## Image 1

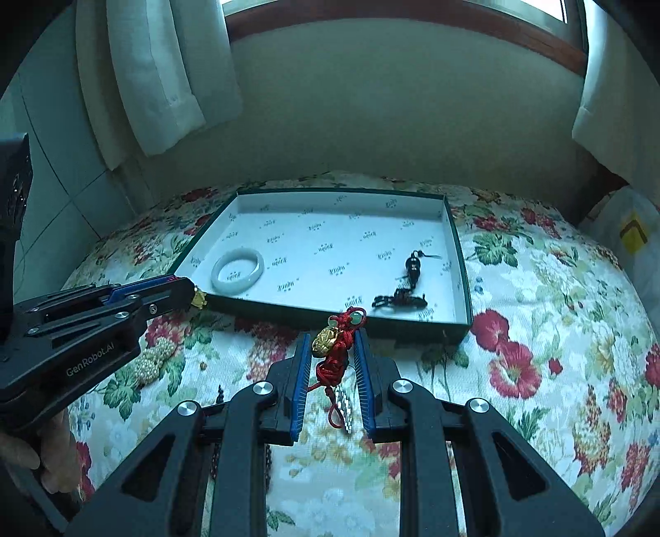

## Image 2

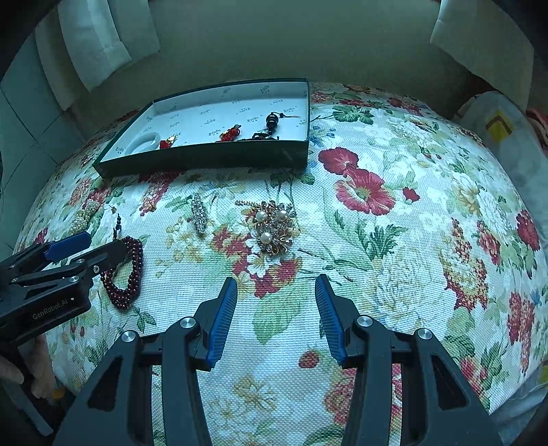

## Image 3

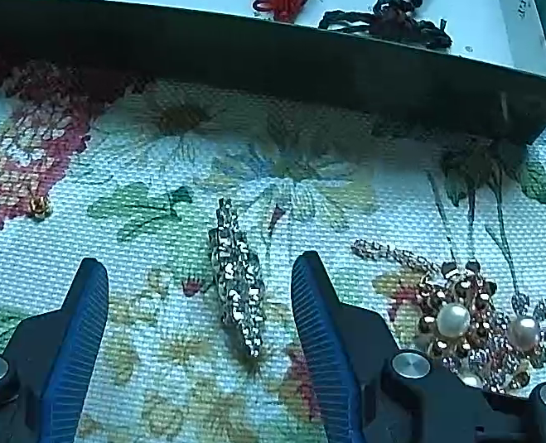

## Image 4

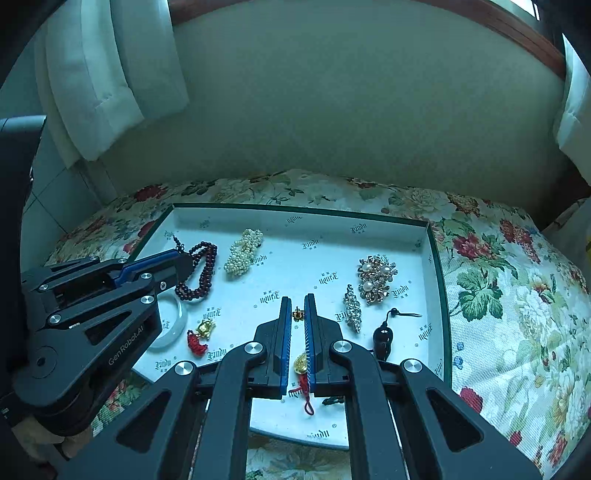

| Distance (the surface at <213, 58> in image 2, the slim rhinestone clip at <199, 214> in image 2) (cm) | 52 |
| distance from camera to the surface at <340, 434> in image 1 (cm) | 17 |
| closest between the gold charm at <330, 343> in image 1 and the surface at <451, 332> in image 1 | gold charm at <330, 343> in image 1 |
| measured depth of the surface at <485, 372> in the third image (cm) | 13 |
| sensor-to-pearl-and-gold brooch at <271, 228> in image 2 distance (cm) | 16 |
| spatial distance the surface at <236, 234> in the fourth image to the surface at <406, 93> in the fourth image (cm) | 36 |
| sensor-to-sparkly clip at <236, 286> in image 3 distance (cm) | 14 |
